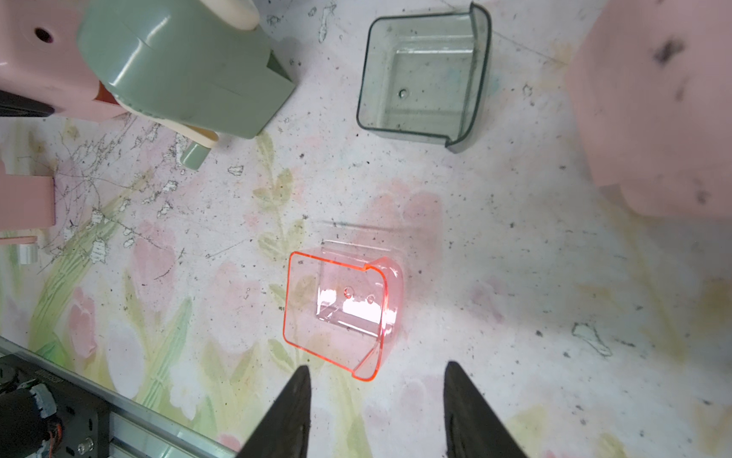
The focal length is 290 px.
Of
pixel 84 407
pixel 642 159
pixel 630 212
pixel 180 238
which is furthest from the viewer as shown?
pixel 84 407

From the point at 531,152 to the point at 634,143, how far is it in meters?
0.056

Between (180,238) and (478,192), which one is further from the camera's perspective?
(180,238)

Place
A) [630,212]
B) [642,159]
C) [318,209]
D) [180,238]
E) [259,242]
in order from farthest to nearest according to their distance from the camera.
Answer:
[180,238] → [259,242] → [318,209] → [630,212] → [642,159]

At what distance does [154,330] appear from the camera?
260mm

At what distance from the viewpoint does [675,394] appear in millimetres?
124

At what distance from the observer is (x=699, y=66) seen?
59mm

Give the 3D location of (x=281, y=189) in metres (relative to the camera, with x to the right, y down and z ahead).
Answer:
(-0.057, -0.025, 0.196)

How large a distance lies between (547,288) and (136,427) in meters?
0.363

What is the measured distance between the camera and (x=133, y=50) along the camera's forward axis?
0.122 meters

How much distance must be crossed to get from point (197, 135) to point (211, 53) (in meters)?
0.058

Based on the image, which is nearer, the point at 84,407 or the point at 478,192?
the point at 478,192

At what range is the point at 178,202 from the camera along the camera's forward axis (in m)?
0.236

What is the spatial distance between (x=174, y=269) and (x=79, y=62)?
148 millimetres

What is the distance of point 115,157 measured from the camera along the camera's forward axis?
0.264 m

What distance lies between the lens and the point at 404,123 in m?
0.160

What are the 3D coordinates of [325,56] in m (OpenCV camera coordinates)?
(-0.025, -0.101, 0.176)

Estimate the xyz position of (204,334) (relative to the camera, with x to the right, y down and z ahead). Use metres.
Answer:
(-0.129, 0.078, 0.236)

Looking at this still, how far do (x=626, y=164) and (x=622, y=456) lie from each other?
131mm

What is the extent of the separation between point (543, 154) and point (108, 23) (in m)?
0.200

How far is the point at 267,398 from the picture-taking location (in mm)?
216

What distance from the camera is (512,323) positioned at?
0.147 m

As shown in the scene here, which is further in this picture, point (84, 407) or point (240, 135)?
point (84, 407)
